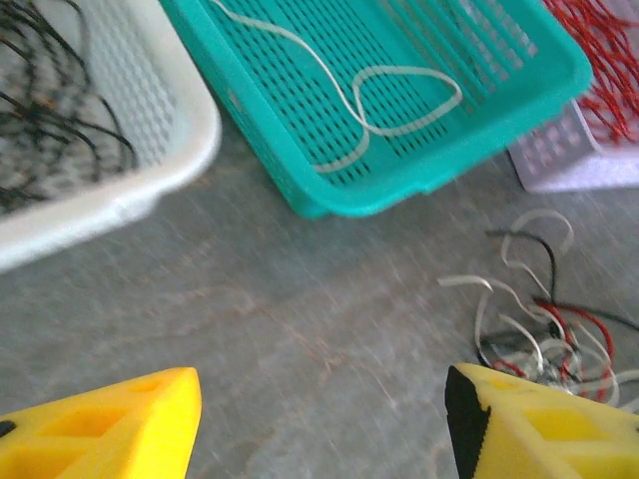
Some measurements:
Looking at this photo, is the point at (609, 79) or the point at (403, 330) farther from where the picture was taken?
point at (609, 79)

Is it the case that the point at (517, 55) lies farther from the camera than the point at (21, 229)?
yes

What depth does the camera see the point at (143, 211) at? [inches] Number only.
10.6

How far is the point at (517, 55) located from the point at (143, 211)? [inches] Number only.
12.4

What distance separates the point at (521, 168) from the camera? [inches] Number only.
14.5

Depth reading at the point at (319, 188)? [inches] Number only.
7.6

how far the point at (609, 79) from the point at (521, 168)
[inches] Number only.
8.7

